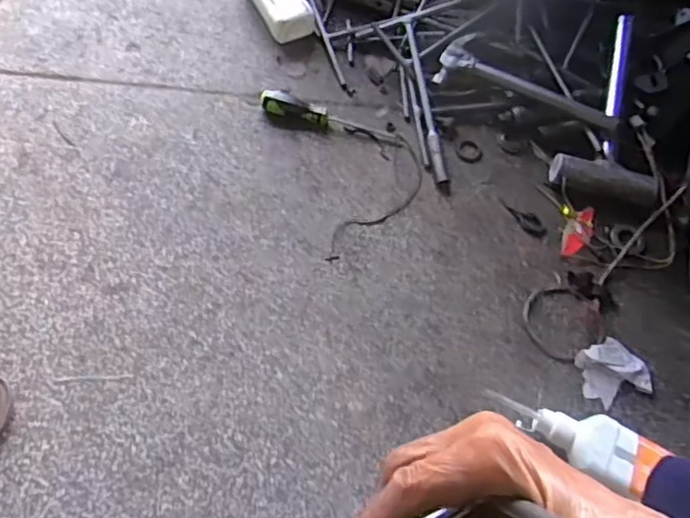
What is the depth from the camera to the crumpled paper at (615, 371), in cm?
80.6
